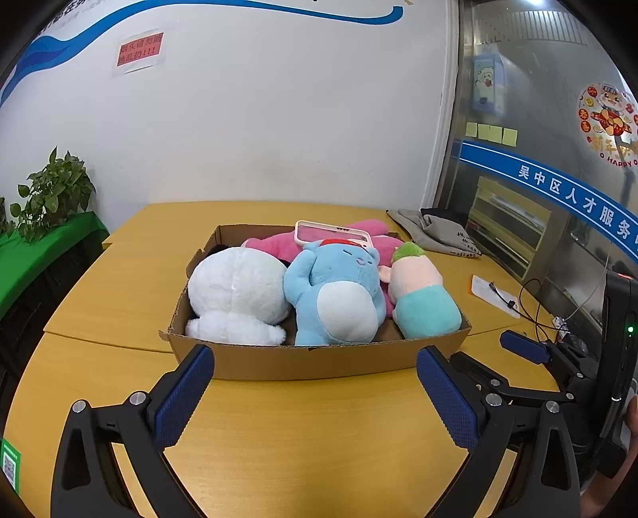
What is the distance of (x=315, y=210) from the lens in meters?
0.951

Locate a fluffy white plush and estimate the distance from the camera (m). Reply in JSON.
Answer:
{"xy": [235, 295], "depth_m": 0.303}

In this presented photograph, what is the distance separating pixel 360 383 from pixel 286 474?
0.171 meters

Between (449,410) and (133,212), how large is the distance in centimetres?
126.0

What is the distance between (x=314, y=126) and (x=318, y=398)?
37.05 inches

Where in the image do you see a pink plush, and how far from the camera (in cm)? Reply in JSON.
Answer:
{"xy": [279, 241], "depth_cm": 50.8}

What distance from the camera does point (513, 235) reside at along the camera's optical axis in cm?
72.3

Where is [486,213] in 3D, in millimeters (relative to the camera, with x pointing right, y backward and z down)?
(751, -860, -271)

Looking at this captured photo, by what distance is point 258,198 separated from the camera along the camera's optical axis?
0.984 meters

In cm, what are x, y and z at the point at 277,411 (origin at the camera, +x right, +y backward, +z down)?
(-4.9, -28.0, 17.8)

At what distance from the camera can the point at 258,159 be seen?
893mm

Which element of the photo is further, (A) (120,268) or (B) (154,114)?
(B) (154,114)

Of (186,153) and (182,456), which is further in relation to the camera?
(186,153)

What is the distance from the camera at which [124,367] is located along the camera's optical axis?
0.904 ft

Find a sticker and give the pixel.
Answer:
(610, 124)

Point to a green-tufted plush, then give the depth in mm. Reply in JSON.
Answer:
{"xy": [423, 297], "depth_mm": 348}

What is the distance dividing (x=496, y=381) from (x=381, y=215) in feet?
3.256

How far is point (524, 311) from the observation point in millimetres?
528

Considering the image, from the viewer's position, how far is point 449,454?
0.227 metres

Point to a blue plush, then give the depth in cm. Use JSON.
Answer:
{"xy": [339, 297], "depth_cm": 32.3}

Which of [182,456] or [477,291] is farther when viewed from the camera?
[477,291]

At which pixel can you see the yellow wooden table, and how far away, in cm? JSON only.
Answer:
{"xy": [120, 303], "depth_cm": 38.3}

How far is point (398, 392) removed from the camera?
0.321m
